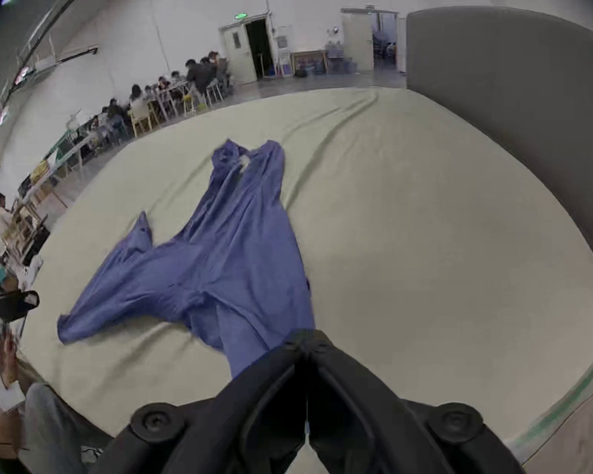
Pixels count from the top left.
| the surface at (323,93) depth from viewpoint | 98.9 cm |
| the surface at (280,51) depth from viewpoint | 477.3 cm |
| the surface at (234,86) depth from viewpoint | 536.0 cm |
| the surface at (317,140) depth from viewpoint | 55.2 cm |
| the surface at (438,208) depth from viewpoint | 33.0 cm |
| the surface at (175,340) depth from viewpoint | 24.6 cm |
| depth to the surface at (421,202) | 34.6 cm |
